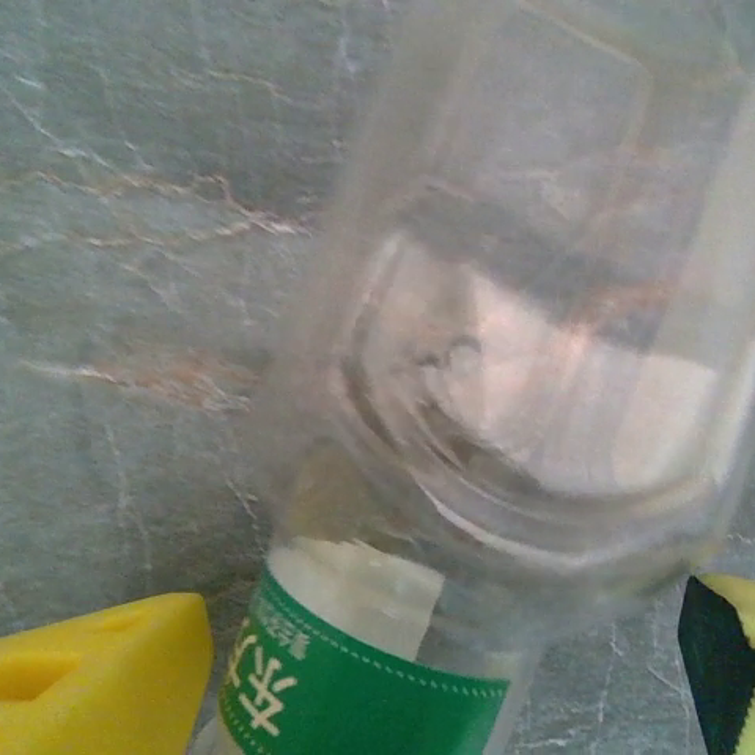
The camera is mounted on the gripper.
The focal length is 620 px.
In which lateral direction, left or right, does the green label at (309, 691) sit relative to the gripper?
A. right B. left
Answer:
B
